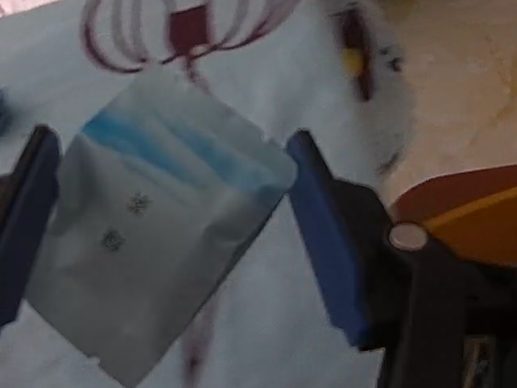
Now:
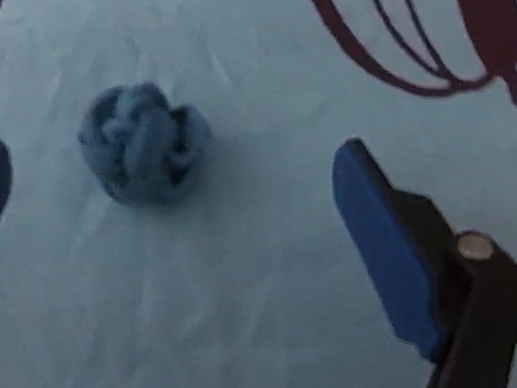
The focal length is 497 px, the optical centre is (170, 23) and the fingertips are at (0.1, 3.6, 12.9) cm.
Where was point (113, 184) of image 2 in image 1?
out of view
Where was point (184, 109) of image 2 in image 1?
out of view
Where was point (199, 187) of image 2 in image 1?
[6, 130]
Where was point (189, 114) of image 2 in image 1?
[0, 93]
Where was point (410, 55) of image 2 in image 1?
[126, 55]
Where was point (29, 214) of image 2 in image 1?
out of view
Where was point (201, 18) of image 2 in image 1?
[29, 53]
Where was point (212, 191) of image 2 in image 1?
[12, 131]
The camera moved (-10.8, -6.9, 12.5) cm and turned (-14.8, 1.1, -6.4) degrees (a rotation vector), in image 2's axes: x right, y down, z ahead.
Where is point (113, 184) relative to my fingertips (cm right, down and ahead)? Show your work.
Match in image 1: out of view, so can't triangulate
Estimated depth ≈ 13.5 cm
Right of the camera ≈ -1.6 cm
Down from the camera ≈ 4.6 cm
Offset = (right, down, depth) − fingertips = (-1.6, 4.6, 13.5) − (0.1, 3.6, 12.9) = (-1.7, 1.0, 0.6) cm
Between the fingers? maybe
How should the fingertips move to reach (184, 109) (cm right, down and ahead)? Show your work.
Match in image 1: out of view, so can't triangulate
Estimated depth ≈ 14.3 cm
Right of the camera = (x − centre x) × depth ÷ focal length = (184 − 170) × 14.3 ÷ 497 = 0.4 cm
Down from the camera = (y − centre y) × depth ÷ focal length = (109 − 23) × 14.3 ÷ 497 = 2.5 cm
Offset = (right, down, depth) − fingertips = (0.4, 2.5, 14.3) − (0.1, 3.6, 12.9) = (0.3, -1.1, 1.4) cm
Between the fingers? no
